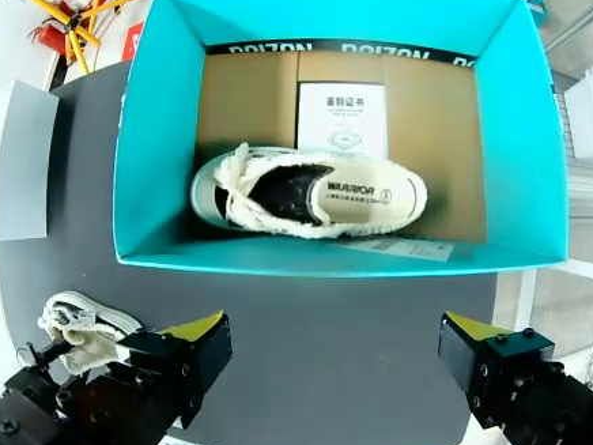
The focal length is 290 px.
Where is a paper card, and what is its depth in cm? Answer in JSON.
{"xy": [348, 119], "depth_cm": 34.5}
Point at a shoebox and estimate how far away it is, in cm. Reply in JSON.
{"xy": [153, 139], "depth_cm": 24.2}
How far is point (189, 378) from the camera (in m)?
0.072
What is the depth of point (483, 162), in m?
0.342
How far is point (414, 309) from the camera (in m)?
0.350
